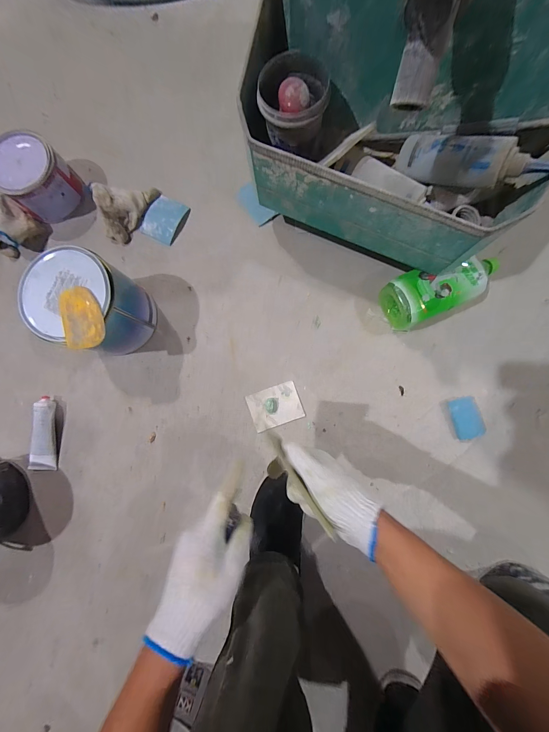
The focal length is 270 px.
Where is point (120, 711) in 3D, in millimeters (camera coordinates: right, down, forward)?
(-138, 310, 241)

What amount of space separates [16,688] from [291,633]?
2.053ft

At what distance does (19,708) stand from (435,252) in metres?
1.097

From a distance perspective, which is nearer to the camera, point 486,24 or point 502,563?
point 486,24

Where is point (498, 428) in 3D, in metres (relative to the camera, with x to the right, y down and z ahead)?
(0.427, 0.118, 0.511)

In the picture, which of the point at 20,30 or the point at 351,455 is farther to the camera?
the point at 20,30

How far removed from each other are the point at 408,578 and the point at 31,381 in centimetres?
72.7

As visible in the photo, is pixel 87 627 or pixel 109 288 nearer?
pixel 109 288

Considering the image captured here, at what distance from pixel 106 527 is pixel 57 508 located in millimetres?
108

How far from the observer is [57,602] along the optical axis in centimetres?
51.6

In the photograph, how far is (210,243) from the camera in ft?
1.876

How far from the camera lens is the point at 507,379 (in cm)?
52.5

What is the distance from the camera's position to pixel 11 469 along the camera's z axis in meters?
0.513

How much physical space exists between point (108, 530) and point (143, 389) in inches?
10.89

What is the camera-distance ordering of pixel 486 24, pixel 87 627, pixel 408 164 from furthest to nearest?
pixel 87 627, pixel 408 164, pixel 486 24

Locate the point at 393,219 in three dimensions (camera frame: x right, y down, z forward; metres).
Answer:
(0.171, -0.211, 0.388)

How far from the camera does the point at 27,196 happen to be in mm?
523

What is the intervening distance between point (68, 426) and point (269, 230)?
0.578 metres

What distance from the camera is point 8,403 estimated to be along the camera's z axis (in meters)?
0.555

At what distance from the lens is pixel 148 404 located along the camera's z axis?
544mm

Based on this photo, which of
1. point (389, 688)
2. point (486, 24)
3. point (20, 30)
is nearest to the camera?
point (486, 24)

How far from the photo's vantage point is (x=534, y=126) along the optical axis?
323 mm

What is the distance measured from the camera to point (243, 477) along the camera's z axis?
51.9cm
